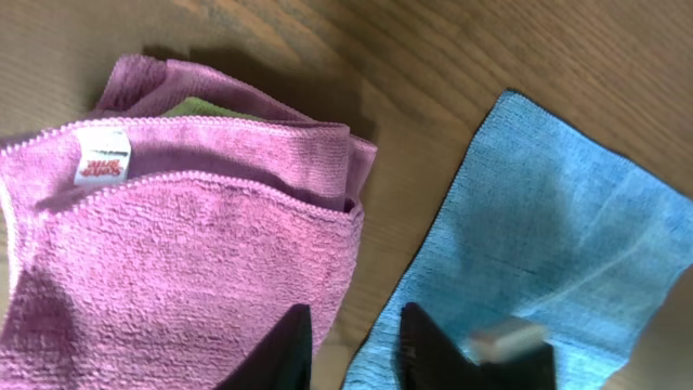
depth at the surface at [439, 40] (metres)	0.242
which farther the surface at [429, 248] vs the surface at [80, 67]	surface at [429, 248]
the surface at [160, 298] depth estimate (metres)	0.183
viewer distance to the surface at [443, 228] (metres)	0.286
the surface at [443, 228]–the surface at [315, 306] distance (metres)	0.134
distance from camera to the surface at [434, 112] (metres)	0.257
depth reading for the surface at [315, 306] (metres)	0.201
